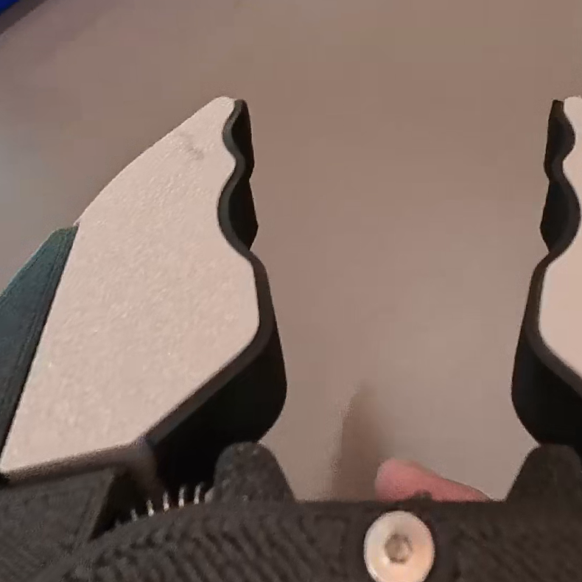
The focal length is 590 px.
Question: What's the camera depth reading for the surface at (124, 272)?
Answer: 8.9 centimeters

Question: What's the camera depth reading for the surface at (186, 314)?
Answer: 8.3 centimeters

Question: What's the camera depth reading for the surface at (234, 174)?
Answer: 10.1 centimeters

Question: What's the camera depth reading for the surface at (474, 225)?
Answer: 21.1 centimeters

Question: What's the camera depth reading for the surface at (389, 403)?
Answer: 19.5 centimeters

Question: What's the camera depth reading for the surface at (431, 34)?
Answer: 26.6 centimeters

Question: What depth does the camera see the surface at (477, 17) at?
Answer: 26.0 centimeters

Question: How far would I have to move to get from the surface at (474, 225) to the surface at (234, 174) in a straight line?
Answer: 13.4 centimeters

